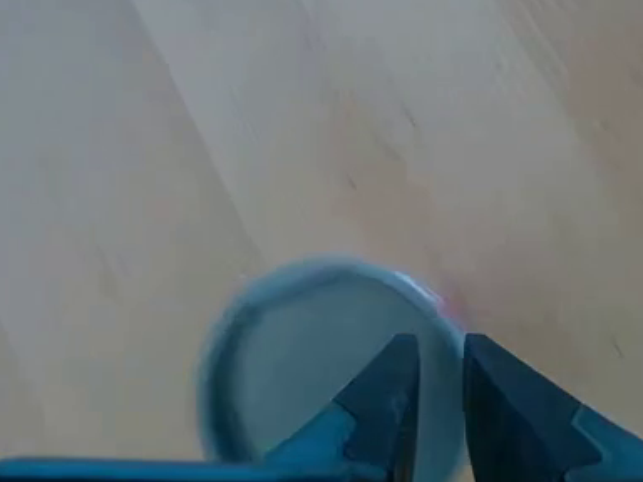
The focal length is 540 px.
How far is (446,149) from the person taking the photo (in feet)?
0.497

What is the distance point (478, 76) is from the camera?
0.150 meters

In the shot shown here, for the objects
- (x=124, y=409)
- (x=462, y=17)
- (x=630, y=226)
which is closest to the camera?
(x=630, y=226)

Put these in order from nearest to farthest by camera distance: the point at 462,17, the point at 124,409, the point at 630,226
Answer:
the point at 630,226 → the point at 462,17 → the point at 124,409

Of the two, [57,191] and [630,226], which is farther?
[57,191]

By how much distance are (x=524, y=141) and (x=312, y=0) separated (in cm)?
7.8

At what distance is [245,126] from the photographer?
17.4cm

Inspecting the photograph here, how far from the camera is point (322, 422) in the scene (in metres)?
0.068

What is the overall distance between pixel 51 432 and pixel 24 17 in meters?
0.145

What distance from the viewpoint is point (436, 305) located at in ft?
0.470

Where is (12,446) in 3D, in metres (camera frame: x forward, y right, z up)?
(0.194, -0.104, -0.070)

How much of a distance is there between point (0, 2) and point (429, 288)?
0.186 meters

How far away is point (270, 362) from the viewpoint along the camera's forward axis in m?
0.147

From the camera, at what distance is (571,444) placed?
0.193 ft

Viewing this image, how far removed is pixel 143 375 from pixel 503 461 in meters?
0.132

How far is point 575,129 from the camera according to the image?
140mm

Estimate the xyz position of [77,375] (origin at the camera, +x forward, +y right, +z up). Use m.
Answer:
(0.187, -0.079, -0.045)

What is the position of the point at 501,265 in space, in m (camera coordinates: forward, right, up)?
(0.143, 0.049, -0.007)

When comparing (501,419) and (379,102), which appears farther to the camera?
(379,102)

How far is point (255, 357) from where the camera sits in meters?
0.148

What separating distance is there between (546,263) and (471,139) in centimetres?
4.0

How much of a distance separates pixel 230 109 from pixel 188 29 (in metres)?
0.032
